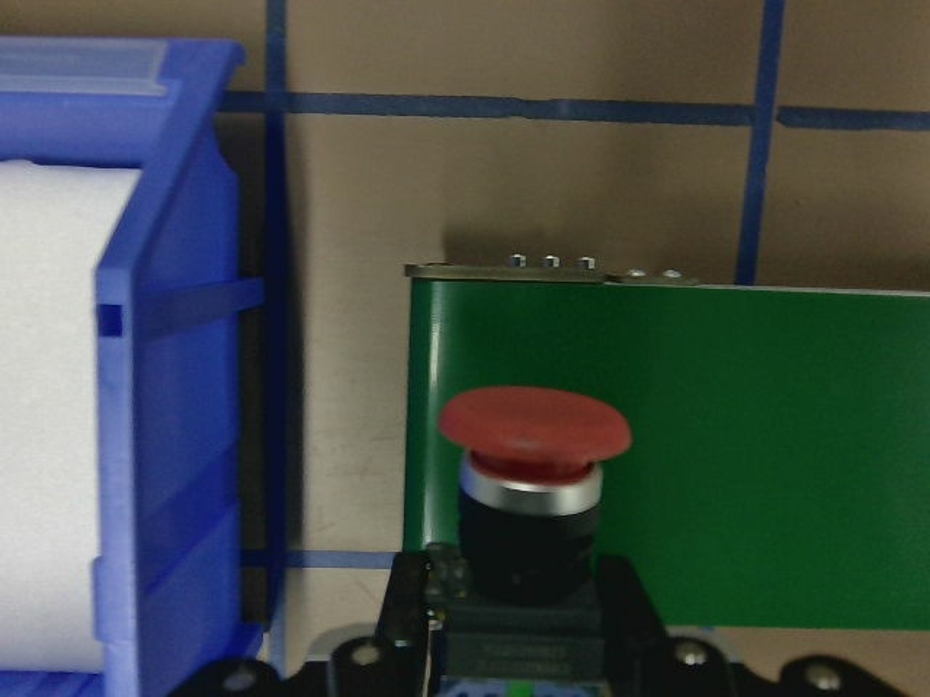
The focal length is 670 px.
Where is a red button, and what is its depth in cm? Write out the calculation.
Position in the image: (528, 434)
Endpoints: (443, 434), (629, 434)
Apparent span = 629 − 443 = 186 px
Real span ≈ 3.9 cm
Distance = focal length × real span ÷ apparent span = 670 × 3.9 ÷ 186 = 14.0 cm
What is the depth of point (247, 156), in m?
0.34
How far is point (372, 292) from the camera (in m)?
0.35
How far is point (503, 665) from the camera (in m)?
0.11
